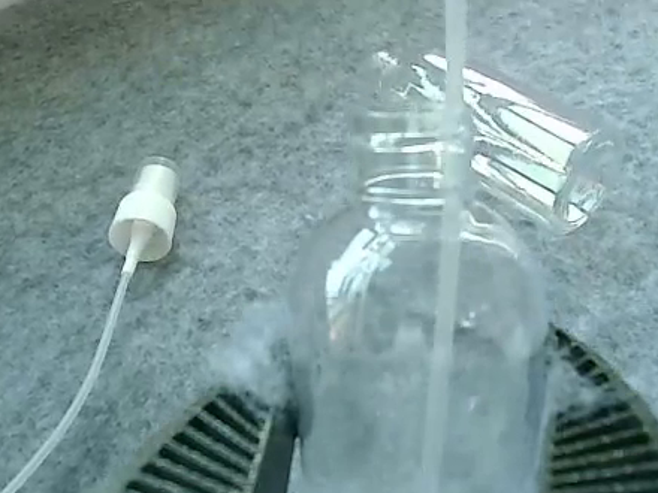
Next: the bottle @ (395, 344) or the point at (62, 383), which is closer to the camera?
=> The bottle @ (395, 344)
Depth to the point at (77, 489), please.
=> About 203mm
how much deeper in the frame is the point at (338, 111) than the point at (243, 435)
=> About 213mm
Which is farther from the spot the photo was taken from, the point at (429, 268) or the point at (15, 156)?
=> The point at (15, 156)
From the camera's point of view, is the point at (648, 453) more than 200mm away? (yes/no)
=> No
Tell me the distance between the point at (429, 268) and the bottle @ (395, 344).
=> About 12mm
